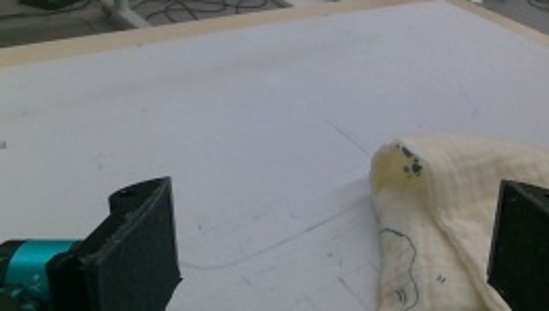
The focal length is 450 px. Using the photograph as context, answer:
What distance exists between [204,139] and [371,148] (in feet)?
0.36

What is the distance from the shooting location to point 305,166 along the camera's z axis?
0.895ft

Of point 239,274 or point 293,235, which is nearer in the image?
point 239,274

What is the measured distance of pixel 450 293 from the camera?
179 mm

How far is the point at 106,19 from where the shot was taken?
1961mm

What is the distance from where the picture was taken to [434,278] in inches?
7.31

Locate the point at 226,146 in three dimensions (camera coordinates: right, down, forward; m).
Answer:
(-0.029, -0.005, 0.281)

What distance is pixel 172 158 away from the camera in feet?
0.87

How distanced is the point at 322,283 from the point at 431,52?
1.010ft

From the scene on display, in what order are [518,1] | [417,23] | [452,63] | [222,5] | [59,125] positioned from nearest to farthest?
[59,125] → [452,63] → [417,23] → [222,5] → [518,1]

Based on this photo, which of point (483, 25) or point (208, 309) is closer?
point (208, 309)

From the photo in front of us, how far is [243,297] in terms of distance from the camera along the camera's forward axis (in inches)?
7.65

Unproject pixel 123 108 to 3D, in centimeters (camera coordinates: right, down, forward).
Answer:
(-9.9, -3.0, 30.2)

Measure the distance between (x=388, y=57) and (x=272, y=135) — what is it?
18.0 centimetres

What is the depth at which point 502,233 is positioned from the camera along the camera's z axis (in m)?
0.10

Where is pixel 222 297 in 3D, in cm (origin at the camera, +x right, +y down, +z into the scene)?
(-2.3, 6.2, 19.3)

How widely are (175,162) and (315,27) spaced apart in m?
0.25

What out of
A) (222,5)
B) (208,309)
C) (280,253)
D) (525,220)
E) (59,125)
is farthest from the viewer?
(222,5)

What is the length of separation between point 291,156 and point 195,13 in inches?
78.64

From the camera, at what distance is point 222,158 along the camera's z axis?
10.65 inches

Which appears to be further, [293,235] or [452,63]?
[452,63]

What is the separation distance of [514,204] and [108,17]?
6.937 ft

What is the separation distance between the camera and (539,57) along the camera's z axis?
46.3 centimetres
